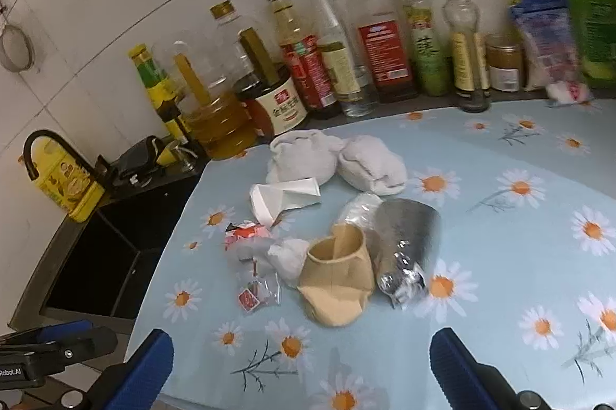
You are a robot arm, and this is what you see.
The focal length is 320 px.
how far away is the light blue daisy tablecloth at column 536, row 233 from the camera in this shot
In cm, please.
It's roughly 25.4 centimetres from the lens.
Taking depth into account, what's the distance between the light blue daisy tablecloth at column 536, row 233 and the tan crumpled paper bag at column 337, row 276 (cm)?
About 20.9 centimetres apart.
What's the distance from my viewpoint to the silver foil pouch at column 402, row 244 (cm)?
Depth: 24.9 centimetres.
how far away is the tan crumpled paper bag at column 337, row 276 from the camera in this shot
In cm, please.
Roughly 24.9 centimetres from the viewpoint.
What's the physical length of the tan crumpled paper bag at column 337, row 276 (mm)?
Looks like 90 millimetres.
